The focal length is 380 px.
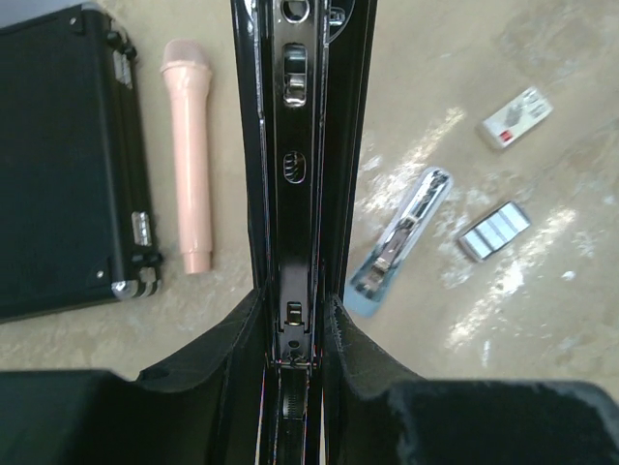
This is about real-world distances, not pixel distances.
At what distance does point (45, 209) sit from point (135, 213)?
0.269 ft

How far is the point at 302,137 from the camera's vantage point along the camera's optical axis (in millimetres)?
97

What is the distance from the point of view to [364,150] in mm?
373

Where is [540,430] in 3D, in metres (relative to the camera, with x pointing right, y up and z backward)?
(0.018, -0.016, -0.031)

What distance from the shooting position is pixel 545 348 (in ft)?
1.087

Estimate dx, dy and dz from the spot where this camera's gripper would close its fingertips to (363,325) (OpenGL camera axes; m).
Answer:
(0.053, -0.060, -0.209)

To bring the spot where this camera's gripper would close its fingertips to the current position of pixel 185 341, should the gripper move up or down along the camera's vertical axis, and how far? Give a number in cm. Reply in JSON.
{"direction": "down", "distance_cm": 8.3}

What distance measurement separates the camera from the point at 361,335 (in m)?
0.096

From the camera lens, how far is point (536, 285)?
338mm

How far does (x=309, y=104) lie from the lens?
0.094m

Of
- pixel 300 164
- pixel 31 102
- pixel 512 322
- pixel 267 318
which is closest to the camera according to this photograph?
pixel 300 164

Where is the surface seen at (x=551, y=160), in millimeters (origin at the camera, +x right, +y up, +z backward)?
(219, 70, -346)

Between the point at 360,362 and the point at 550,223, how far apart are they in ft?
1.099

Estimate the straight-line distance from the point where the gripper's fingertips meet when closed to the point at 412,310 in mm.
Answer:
231

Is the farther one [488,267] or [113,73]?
[113,73]

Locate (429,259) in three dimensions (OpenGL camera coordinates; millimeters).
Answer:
(107, -22, -354)

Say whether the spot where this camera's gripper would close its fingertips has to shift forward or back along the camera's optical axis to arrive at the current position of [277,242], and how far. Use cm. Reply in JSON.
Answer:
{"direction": "back", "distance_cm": 3.5}

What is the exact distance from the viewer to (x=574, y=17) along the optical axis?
355mm

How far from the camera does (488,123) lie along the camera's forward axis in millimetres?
341

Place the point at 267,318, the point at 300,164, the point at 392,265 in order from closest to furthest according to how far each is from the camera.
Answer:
the point at 300,164 < the point at 267,318 < the point at 392,265

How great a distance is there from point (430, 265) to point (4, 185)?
41.8 cm

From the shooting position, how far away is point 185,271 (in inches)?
14.36

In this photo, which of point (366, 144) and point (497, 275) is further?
point (366, 144)

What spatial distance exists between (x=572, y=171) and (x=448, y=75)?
0.147 m

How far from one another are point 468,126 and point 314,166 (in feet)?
1.016

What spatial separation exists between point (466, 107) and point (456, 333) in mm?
215

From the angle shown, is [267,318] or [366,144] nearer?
[267,318]
